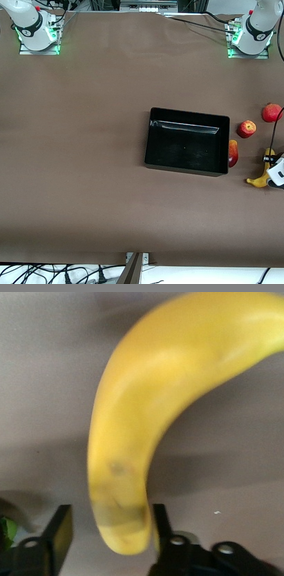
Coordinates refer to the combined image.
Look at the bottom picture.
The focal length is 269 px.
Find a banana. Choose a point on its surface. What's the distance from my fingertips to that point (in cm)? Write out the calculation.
Where the fingertips would meet: at (112, 518), depth ≈ 16.4 cm
Banana: at (183, 366), depth ≈ 10.2 cm
Forward = object depth − fingertip depth = 10.2 − 16.4 = -6.2 cm
Right of the fingertips ≈ 3.1 cm
Down from the fingertips ≈ -8.2 cm
Total distance = √(forward² + right² + down²) = √((-6.2)² + 3.1² + (-8.2)²) = 10.7 cm
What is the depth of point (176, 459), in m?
0.179
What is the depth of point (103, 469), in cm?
12.9
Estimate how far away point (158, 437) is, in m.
0.124
